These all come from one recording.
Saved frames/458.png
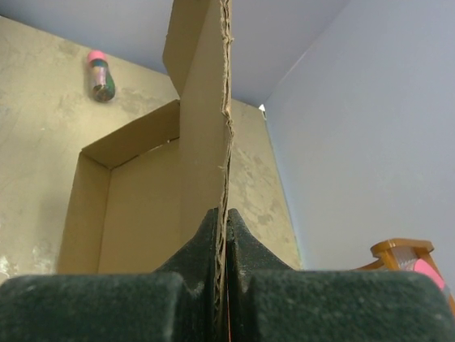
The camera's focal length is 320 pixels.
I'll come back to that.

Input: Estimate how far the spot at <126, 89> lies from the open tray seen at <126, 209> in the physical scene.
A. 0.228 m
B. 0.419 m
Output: B
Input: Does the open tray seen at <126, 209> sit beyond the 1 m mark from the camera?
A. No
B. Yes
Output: A
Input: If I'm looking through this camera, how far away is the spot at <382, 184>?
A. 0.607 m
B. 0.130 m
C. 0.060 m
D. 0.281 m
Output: A
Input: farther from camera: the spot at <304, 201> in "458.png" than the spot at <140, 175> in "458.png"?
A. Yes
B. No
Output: A
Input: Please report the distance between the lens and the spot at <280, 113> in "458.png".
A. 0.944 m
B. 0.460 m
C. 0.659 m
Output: A
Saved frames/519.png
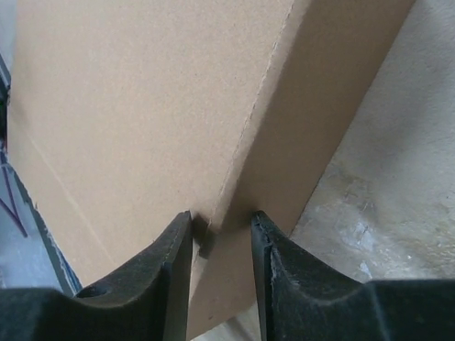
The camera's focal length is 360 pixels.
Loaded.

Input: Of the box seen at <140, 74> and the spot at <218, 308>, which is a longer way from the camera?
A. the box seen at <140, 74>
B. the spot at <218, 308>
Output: B
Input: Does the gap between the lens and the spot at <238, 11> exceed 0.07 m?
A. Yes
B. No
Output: A
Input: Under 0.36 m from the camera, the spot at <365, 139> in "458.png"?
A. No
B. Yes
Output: A
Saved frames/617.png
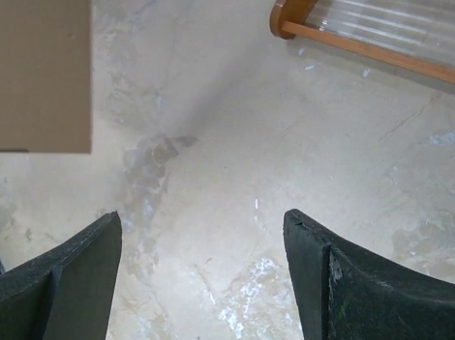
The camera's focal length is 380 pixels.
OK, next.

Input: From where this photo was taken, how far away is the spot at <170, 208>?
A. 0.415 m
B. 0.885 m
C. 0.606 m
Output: A
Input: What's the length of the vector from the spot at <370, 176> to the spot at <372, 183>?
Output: 0.007 m
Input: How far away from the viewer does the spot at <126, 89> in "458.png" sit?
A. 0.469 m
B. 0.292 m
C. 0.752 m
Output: C
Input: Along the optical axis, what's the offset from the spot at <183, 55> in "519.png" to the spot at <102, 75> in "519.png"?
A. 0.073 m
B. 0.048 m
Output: B
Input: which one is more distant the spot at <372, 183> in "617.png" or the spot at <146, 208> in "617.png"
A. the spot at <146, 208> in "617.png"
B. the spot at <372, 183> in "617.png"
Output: A
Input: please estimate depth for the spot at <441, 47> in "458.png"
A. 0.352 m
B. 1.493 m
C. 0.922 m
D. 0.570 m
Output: D
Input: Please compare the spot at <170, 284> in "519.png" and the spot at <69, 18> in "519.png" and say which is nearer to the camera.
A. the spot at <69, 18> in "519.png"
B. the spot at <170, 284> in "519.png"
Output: B
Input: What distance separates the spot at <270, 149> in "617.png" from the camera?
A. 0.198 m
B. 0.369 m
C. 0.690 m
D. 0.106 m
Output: B
